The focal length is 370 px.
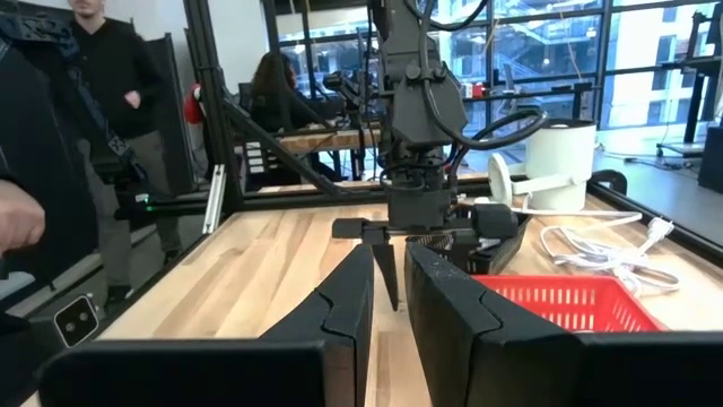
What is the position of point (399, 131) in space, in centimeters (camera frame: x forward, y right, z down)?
(30.8, 3.3, -5.7)

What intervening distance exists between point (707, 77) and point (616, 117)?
1085 mm

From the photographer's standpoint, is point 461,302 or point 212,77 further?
point 212,77

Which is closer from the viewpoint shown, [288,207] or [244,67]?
[288,207]

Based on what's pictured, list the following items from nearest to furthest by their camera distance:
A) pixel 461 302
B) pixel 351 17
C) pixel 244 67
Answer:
1. pixel 461 302
2. pixel 244 67
3. pixel 351 17

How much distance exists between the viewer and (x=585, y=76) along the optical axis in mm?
4295

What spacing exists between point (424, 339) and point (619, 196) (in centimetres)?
70.1

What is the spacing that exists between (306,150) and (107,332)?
4.605 feet

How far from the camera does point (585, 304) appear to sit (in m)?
0.332

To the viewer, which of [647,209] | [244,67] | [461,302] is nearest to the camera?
[461,302]

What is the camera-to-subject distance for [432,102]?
299 millimetres

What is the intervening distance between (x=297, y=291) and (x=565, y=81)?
484.9cm

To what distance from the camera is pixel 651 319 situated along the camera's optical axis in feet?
0.890

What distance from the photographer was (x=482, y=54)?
4333 mm

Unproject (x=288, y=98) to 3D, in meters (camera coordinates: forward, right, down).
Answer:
(1.954, -0.379, -0.539)

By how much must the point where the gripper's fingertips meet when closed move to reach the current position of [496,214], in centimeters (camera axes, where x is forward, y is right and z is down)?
(25.1, 12.4, -0.5)

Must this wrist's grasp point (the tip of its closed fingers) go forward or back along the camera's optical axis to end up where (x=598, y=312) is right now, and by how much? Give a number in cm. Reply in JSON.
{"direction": "forward", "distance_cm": 22.1}

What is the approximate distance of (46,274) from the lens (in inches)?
89.09

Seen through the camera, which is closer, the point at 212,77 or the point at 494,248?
the point at 494,248

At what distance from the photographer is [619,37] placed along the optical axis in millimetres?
4153

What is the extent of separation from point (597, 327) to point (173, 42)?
4.095 metres

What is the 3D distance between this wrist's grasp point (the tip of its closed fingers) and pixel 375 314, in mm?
320

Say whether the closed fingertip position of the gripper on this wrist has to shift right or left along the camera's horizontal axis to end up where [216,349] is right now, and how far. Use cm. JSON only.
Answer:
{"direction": "left", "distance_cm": 2.4}

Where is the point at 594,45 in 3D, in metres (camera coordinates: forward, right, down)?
(4.204, 2.731, -1.788)

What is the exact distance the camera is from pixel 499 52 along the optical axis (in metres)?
4.323

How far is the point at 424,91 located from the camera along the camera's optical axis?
0.302m

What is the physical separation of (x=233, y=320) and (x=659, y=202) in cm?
318.1
